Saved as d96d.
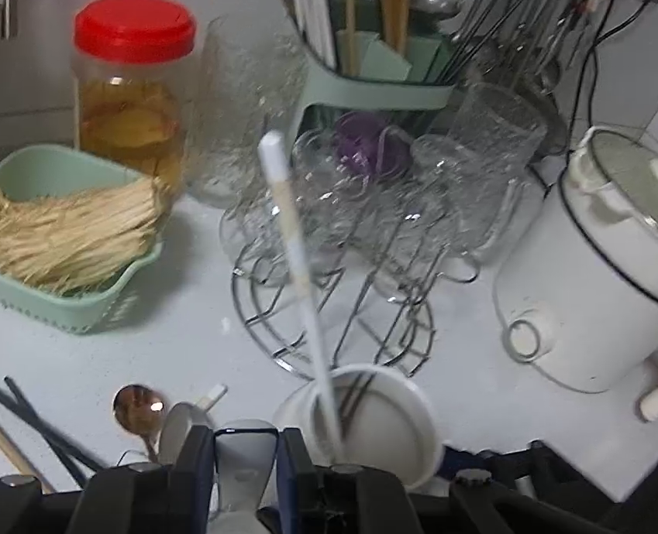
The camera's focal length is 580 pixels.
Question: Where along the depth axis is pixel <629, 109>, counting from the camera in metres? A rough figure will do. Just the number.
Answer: 0.92

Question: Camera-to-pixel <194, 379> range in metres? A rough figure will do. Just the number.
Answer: 0.38

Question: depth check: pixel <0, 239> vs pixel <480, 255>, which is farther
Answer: pixel <480, 255>

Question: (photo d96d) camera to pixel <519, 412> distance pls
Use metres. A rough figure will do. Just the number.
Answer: 0.46

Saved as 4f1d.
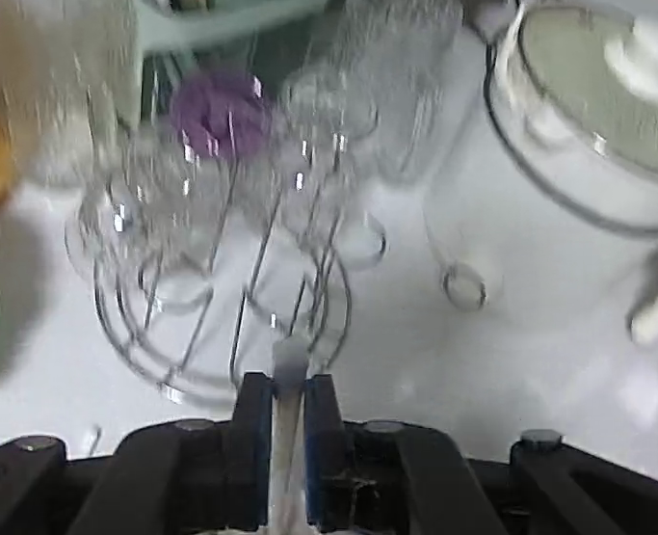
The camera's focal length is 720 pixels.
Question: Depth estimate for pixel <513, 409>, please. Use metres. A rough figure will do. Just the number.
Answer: 0.49

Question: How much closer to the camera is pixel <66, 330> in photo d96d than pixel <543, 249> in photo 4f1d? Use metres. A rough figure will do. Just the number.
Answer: 0.08

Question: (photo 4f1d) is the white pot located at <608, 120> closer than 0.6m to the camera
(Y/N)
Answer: Y.

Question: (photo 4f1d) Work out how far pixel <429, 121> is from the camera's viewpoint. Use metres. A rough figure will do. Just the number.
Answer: 0.47

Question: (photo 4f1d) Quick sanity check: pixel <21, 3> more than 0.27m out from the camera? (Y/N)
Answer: Y.

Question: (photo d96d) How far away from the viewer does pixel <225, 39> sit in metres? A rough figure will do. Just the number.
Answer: 0.41

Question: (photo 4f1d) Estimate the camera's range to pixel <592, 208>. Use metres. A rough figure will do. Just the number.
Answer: 0.41

